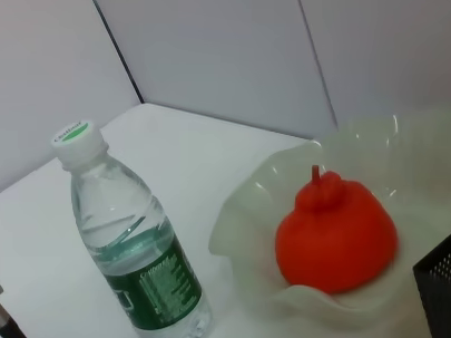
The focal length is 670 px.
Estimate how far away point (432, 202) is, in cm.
50.8
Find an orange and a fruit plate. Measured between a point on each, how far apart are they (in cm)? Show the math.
Orange: pixel (335, 237), depth ~ 45.3 cm
Fruit plate: pixel (445, 144), depth ~ 49.4 cm
Gap across the image ~ 11.2 cm
Depth gap = 49.4 - 45.3 = 4.1 cm
Distance = sqrt(gap across the image**2 + depth gap**2) = sqrt(11.2**2 + 4.1**2) = 11.9 cm
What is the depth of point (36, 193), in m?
0.851
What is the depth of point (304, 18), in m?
0.578
